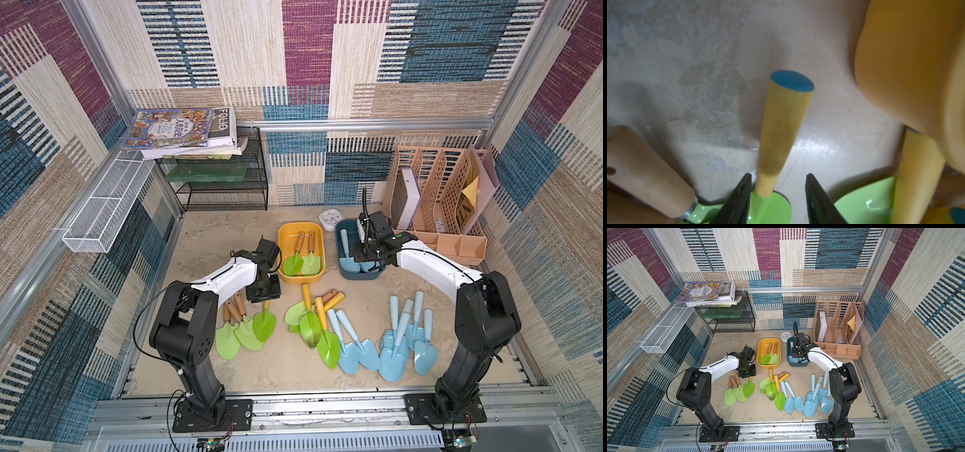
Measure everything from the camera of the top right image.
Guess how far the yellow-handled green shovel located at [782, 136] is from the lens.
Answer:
Roughly 3.0 inches
